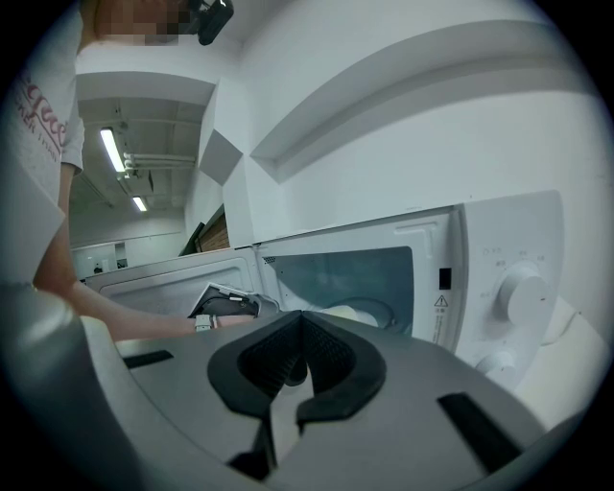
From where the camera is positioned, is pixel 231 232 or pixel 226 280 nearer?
pixel 226 280

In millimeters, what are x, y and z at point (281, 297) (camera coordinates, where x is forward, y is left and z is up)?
(357, 61, -146)

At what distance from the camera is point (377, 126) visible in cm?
39.3

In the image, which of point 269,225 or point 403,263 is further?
point 269,225

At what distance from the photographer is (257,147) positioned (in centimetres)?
61.4

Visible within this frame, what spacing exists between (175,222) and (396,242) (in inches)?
262.30

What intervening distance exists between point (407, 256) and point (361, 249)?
0.270 m

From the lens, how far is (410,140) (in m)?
0.339

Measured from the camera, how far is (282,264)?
371 mm

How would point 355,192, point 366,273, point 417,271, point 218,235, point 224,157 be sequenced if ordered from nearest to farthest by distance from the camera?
1. point 417,271
2. point 366,273
3. point 355,192
4. point 224,157
5. point 218,235

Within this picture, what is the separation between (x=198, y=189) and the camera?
1992 millimetres

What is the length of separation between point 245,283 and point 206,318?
137mm

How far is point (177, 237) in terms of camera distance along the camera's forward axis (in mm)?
4453

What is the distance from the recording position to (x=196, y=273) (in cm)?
22.9

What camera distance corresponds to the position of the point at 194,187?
2.310 metres

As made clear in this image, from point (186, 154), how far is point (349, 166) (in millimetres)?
3539

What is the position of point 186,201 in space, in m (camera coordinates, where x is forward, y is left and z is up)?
(3.473, 3.458, 1.150)
